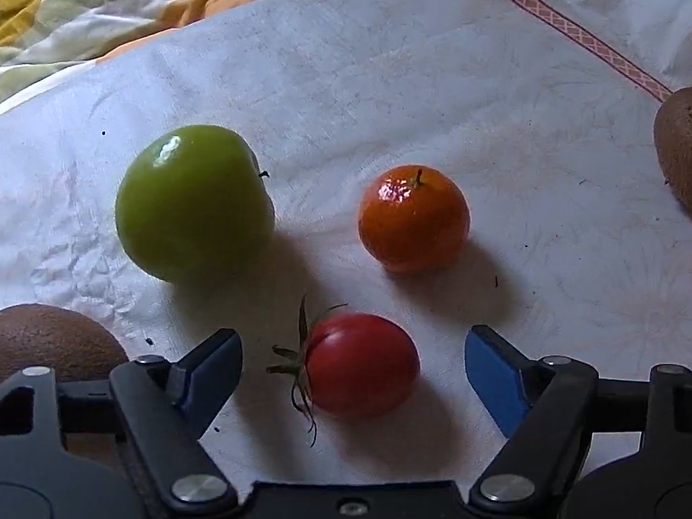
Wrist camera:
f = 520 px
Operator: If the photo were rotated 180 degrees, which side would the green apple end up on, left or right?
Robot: right
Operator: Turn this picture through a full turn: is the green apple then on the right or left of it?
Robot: left
